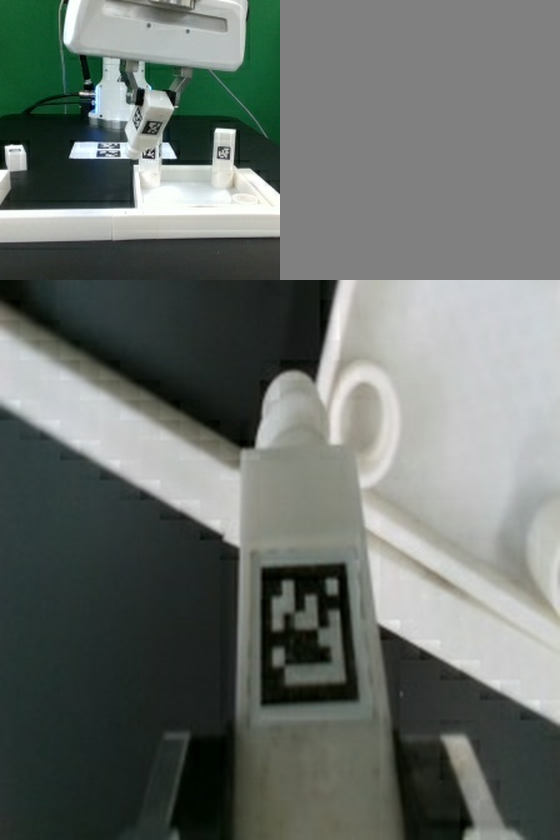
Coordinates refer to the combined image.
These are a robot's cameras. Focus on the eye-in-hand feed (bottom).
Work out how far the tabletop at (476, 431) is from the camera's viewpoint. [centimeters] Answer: roughly 20.9 centimeters
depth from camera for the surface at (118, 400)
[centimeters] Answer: roughly 19.8 centimeters
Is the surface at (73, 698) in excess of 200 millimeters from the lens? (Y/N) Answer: Y
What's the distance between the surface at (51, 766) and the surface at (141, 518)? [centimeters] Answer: roughly 13.1 centimeters
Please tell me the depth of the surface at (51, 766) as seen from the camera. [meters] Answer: roughly 0.281 meters
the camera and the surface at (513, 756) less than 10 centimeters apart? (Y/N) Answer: N
